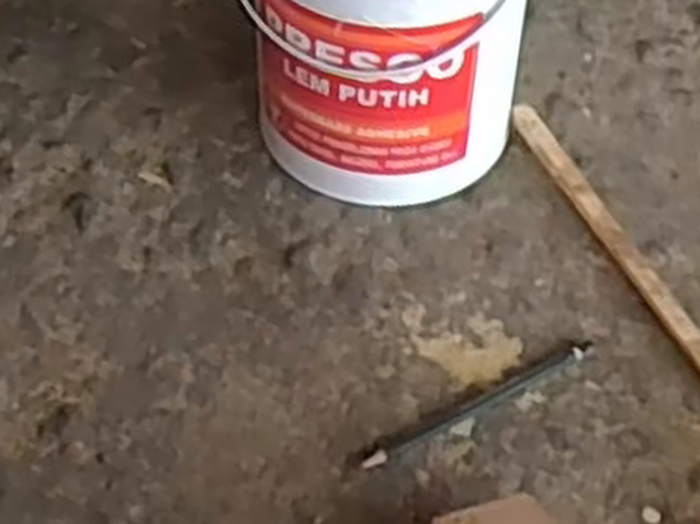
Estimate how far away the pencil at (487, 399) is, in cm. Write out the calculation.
Opposite edges: (355, 467), (590, 343)
Real size across the view ~ 15.1 cm
Size in pixels = sqrt((590 - 355)**2 + (467 - 343)**2) = 266 px
Focal length ~ 1200 px
Distance from the camera = focal length * real size / size in pixels = 1200 * 15.1 / 266 = 68.1 cm
